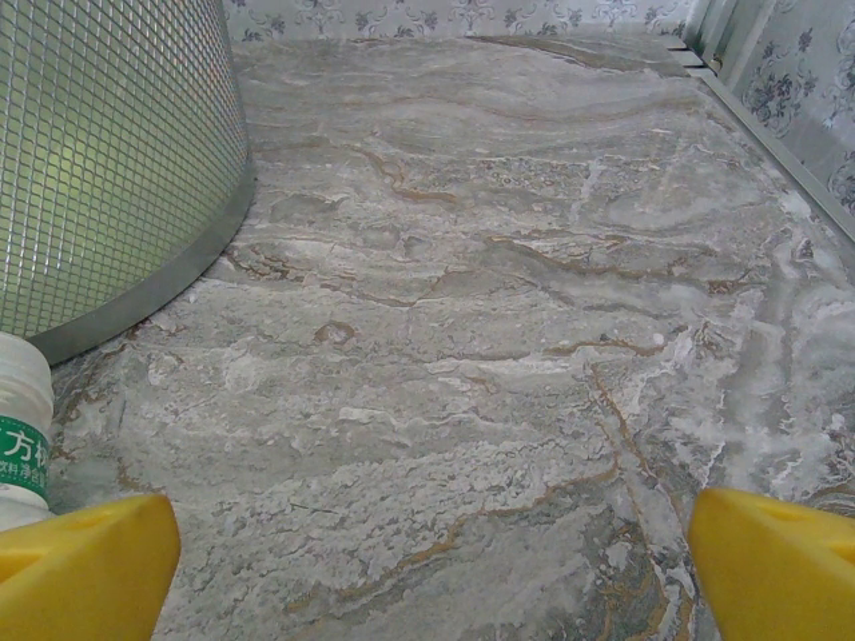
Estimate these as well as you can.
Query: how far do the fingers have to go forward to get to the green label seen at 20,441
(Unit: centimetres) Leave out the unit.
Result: 3.9
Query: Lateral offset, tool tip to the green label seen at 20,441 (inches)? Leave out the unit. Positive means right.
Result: -4.2
